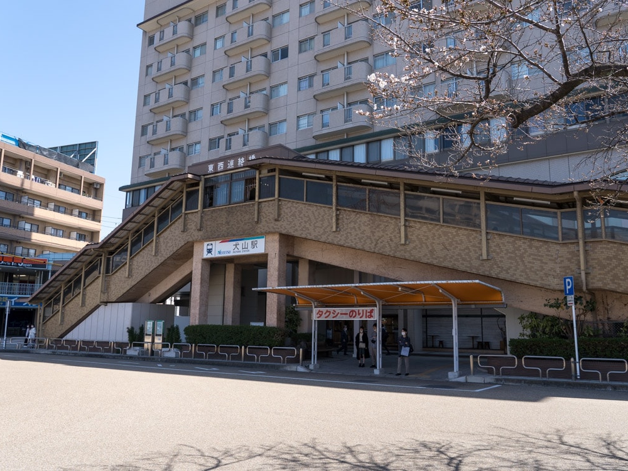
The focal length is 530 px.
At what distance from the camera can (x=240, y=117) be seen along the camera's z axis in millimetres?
37703

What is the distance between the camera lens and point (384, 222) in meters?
21.2

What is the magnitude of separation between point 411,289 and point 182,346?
12993 mm

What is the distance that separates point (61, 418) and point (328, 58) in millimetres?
30448

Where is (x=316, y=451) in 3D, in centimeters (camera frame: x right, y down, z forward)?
(4, 274, 670)

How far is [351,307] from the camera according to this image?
18915mm

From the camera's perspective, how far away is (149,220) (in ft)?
95.3

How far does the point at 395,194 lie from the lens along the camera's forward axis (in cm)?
2118

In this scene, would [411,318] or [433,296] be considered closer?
[433,296]

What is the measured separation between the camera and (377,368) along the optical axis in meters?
18.1

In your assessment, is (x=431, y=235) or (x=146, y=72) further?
(x=146, y=72)

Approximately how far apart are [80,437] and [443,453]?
498 cm

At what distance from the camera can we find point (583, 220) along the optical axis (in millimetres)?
17329

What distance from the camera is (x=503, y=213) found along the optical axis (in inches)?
740

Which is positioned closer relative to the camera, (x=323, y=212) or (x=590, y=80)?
(x=590, y=80)

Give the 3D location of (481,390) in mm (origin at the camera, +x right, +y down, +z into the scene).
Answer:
(4323, 3996, 13480)

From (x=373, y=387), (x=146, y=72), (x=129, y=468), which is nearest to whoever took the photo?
(x=129, y=468)

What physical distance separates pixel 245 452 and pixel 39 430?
3464mm

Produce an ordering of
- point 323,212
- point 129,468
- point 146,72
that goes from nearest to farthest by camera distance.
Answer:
point 129,468 → point 323,212 → point 146,72

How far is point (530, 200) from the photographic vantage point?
18414 mm

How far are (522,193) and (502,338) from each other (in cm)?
1090

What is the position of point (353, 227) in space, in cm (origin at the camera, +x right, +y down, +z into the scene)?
(164, -35, 2187)

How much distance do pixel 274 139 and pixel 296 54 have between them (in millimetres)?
6176
